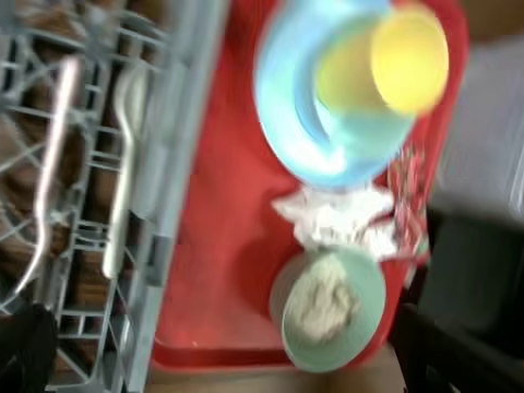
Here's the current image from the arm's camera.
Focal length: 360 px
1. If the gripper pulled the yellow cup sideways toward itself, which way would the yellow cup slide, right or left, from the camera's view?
left
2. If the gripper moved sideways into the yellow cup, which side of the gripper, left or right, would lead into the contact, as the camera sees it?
right
